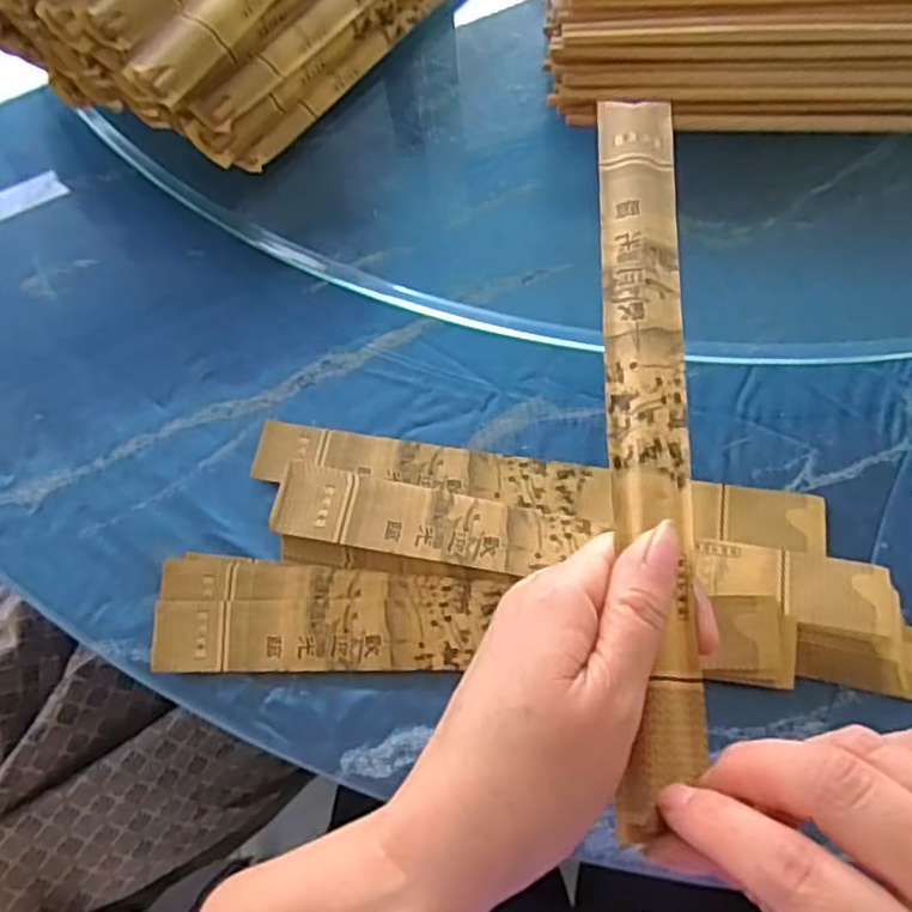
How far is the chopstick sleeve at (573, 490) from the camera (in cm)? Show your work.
Edge pixels: (255, 451), (825, 525)
Physical size: about 26.8 cm
Apparent size = sqrt((825 - 255)^2 + (525 - 451)^2) = 575 px
Focal length: about 770 px
Distance = focal length * physical size / apparent size = 770 * 26.8 / 575 = 35.9 cm
